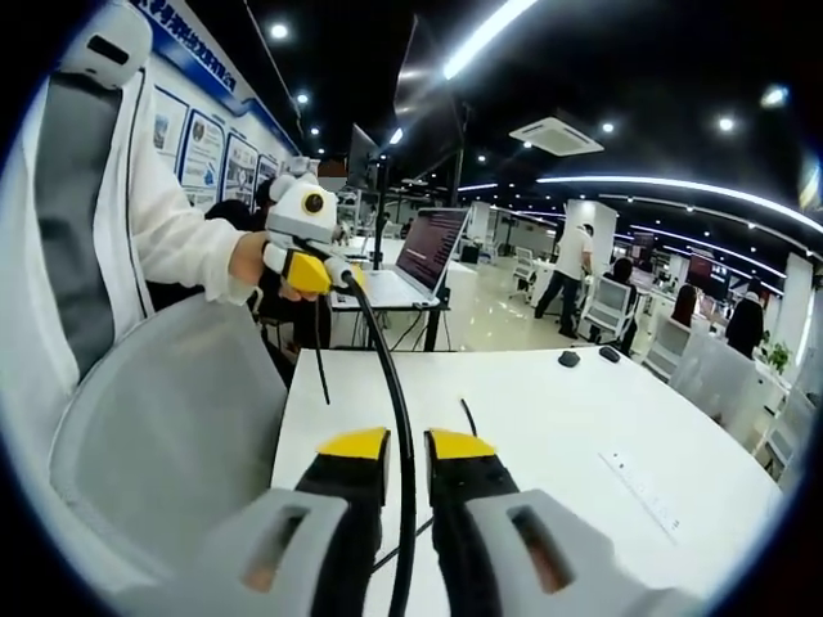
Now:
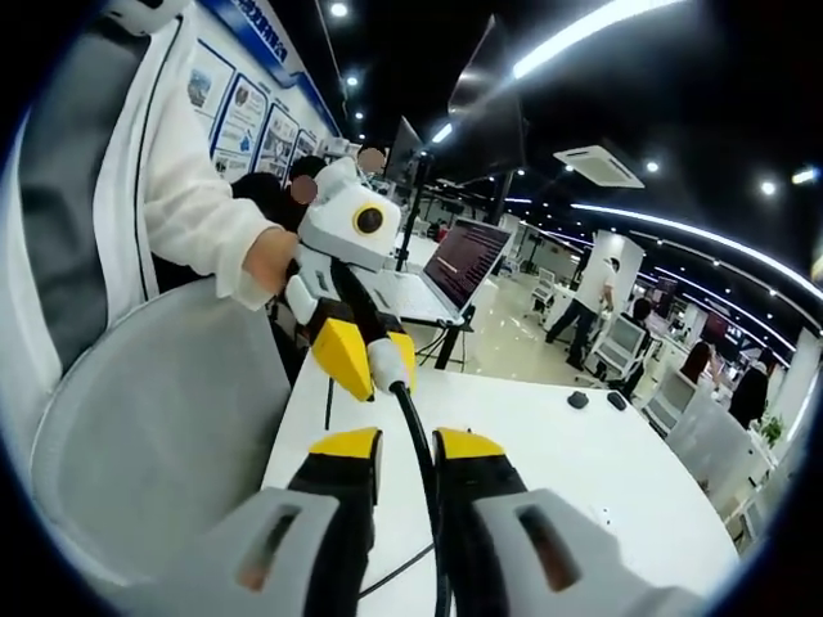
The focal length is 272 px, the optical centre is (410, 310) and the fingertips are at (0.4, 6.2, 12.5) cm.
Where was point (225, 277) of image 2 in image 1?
[213, 283]
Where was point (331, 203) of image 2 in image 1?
[284, 197]
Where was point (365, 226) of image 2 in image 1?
[311, 208]
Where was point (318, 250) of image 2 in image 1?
[281, 231]
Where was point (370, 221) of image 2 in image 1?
[314, 204]
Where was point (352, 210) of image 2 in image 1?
[300, 197]
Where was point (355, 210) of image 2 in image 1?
[302, 197]
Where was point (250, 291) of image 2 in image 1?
[235, 289]
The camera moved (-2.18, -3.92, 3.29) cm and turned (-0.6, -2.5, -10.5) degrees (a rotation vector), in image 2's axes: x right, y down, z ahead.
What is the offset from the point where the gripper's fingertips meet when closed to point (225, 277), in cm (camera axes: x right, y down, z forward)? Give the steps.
Match in image 1: (213, 283)
Lens distortion: too large to triangulate
Depth ≈ 23.5 cm
Right of the camera ≈ -19.3 cm
Down from the camera ≈ -3.5 cm
Offset = (right, down, depth) - fingertips = (-19.3, -3.5, 23.5) - (0.4, 6.2, 12.5) = (-19.7, -9.7, 11.0) cm
Is that point where the fingertips would close? no
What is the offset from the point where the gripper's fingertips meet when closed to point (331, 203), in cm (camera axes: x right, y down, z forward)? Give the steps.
Match in image 1: (284, 197)
Lens distortion: too large to triangulate
Depth ≈ 19.5 cm
Right of the camera ≈ -6.2 cm
Down from the camera ≈ -8.3 cm
Offset = (right, down, depth) - fingertips = (-6.2, -8.3, 19.5) - (0.4, 6.2, 12.5) = (-6.6, -14.5, 7.0) cm
Is that point where the fingertips would close? no
